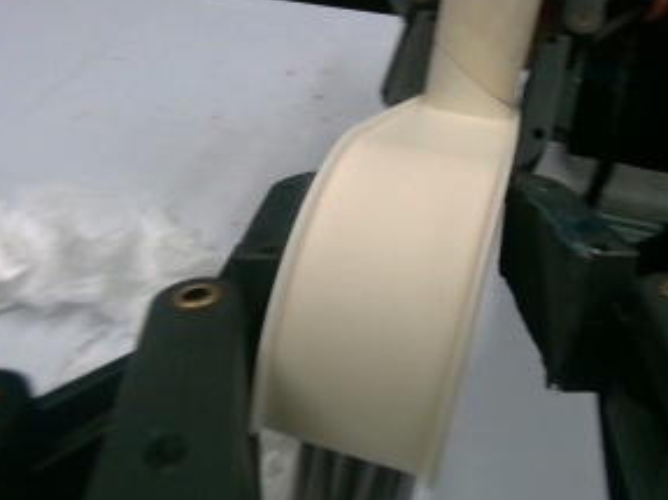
Taking depth into account, the spot at (x=175, y=59) and the spot at (x=650, y=489) are 16.0 inches apart.
Along the camera's viewing axis, the spot at (x=164, y=340) is 2.7 inches out.
The real-world distance between the spot at (x=101, y=354) and the spot at (x=164, y=340) is approximately 6.7 inches.
The distance from the spot at (x=80, y=203) to the spot at (x=324, y=331) is 9.6 inches.
